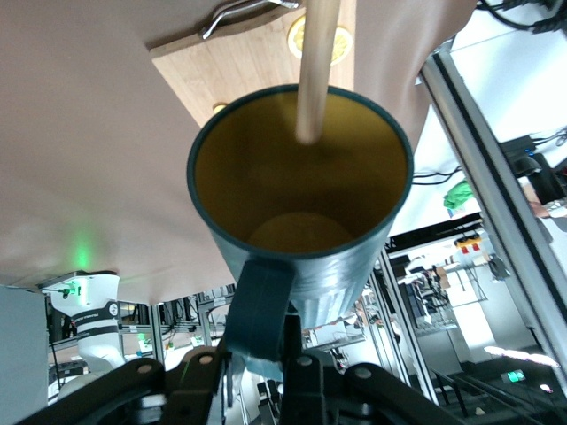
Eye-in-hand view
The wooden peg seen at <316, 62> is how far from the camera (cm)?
approximately 12.3 cm
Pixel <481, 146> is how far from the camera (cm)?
approximately 44.9 cm
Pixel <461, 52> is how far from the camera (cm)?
approximately 53.9 cm
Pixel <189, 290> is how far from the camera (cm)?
approximately 164.6 cm
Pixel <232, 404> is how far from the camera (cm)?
approximately 14.0 cm
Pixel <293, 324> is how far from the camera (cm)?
approximately 14.9 cm
